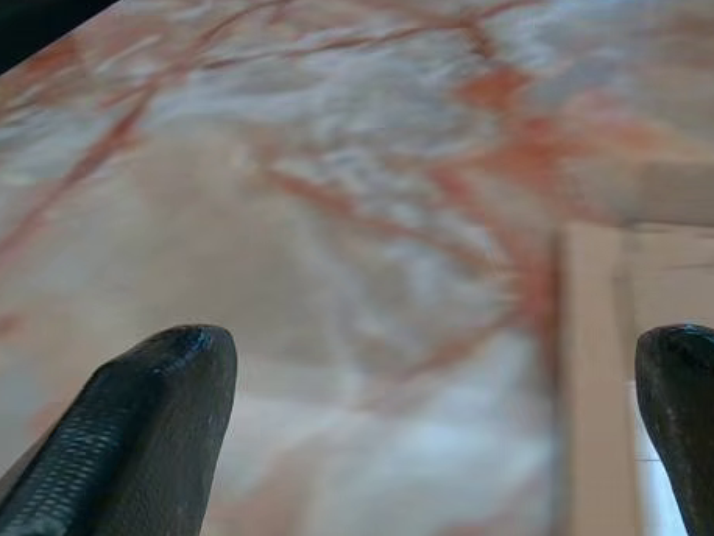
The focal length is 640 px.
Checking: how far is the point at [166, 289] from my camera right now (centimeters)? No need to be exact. About 25 centimeters from the camera.
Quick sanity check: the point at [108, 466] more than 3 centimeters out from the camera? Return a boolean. true
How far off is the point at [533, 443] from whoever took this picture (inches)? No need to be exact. 7 inches or so.
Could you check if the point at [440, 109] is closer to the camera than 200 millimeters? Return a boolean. false
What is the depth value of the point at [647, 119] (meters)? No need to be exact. Looks like 0.33 meters.
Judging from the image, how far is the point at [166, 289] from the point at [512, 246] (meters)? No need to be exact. About 0.14 meters, straight-line.
